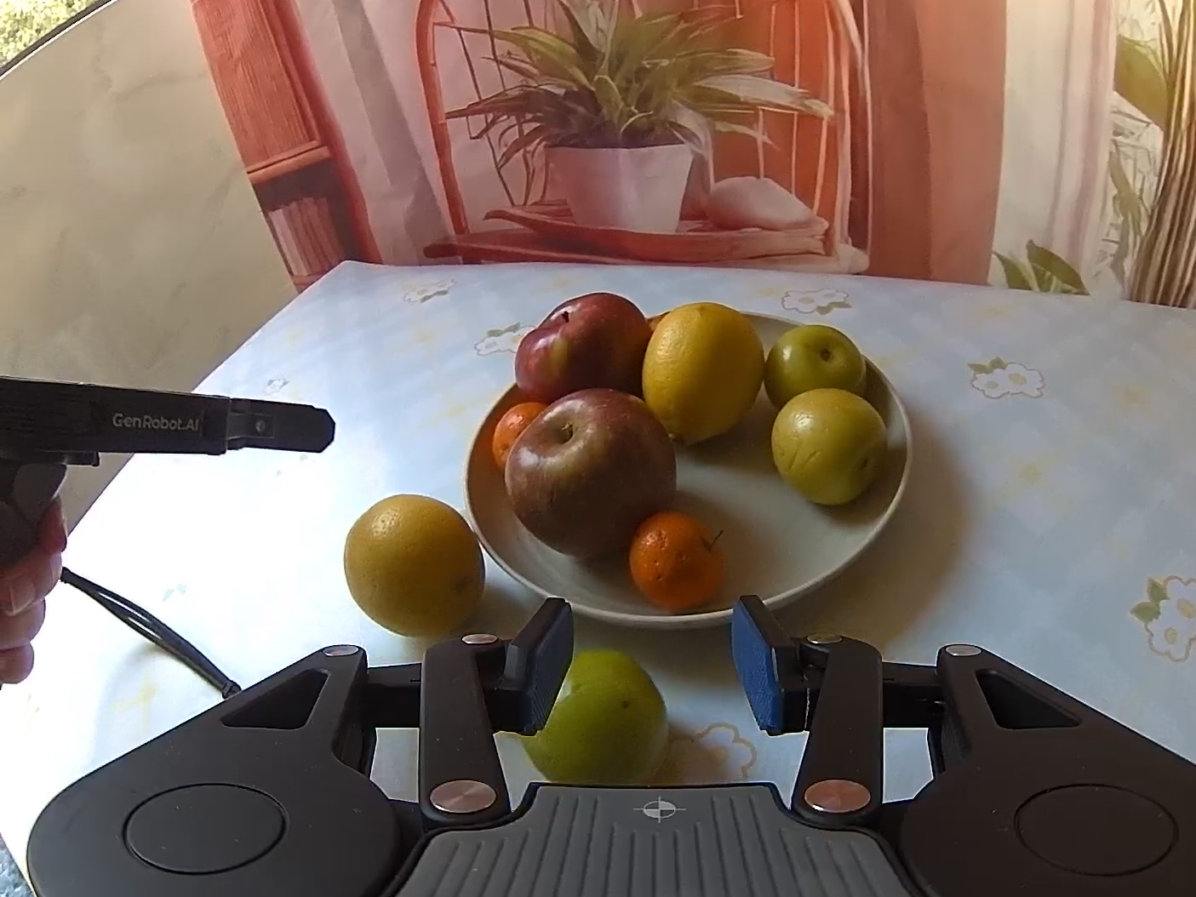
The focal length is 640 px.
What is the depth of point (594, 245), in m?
0.592
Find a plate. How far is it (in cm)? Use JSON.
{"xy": [782, 544], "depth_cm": 25.4}
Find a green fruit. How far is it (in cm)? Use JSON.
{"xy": [603, 732], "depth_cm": 15.9}
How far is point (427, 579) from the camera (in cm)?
21.5
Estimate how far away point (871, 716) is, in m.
0.074
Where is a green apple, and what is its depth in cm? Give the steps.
Position in the image: (830, 440)
Edge pixels: (784, 407), (873, 480)
Apparent size = √((873 - 784)² + (480 - 407)²) = 115 px
True size ≈ 4.7 cm
Distance = focal length × true size / apparent size = 640 × 4.7 / 115 = 26.2 cm
